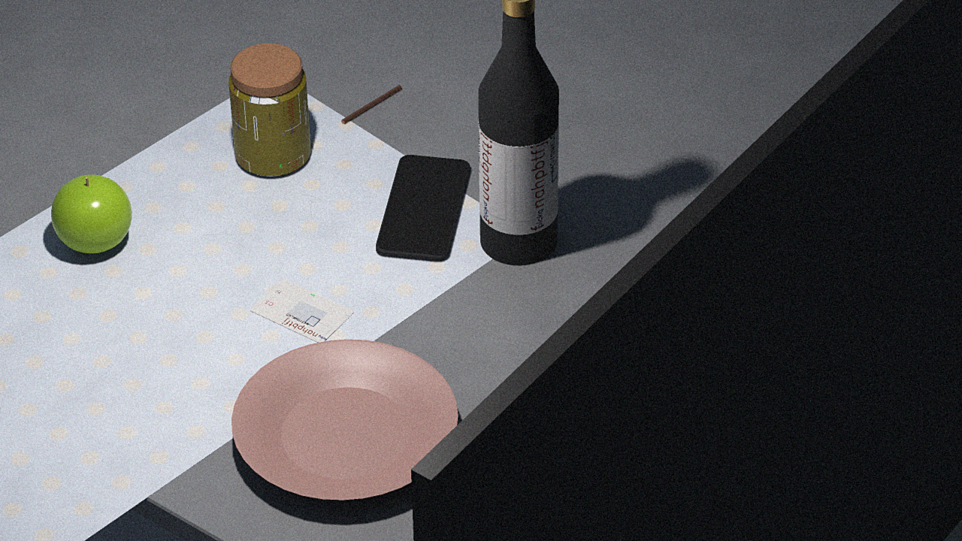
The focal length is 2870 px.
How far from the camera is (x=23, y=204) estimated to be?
2868mm

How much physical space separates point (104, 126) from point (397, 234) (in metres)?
0.35

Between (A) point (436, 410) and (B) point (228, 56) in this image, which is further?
(B) point (228, 56)

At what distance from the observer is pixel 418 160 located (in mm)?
2899

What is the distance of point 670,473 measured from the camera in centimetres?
265.6

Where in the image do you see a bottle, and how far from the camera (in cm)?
(518, 146), 269.1 cm

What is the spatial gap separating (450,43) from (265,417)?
0.59m

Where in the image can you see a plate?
[342,418]

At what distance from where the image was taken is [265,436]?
260.9cm

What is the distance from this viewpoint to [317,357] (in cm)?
267.3

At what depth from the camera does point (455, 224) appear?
2828 mm

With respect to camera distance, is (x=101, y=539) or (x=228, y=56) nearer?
(x=228, y=56)

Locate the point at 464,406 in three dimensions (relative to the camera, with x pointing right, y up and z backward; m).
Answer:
(-0.015, -0.126, -2.649)

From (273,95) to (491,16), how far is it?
0.36 metres

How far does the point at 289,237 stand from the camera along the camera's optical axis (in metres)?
2.83

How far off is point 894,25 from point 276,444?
693 millimetres

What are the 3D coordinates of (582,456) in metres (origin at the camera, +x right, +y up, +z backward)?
(0.087, -0.160, -2.473)

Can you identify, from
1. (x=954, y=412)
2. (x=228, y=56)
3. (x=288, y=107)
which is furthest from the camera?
(x=954, y=412)

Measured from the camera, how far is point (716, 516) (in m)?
2.80
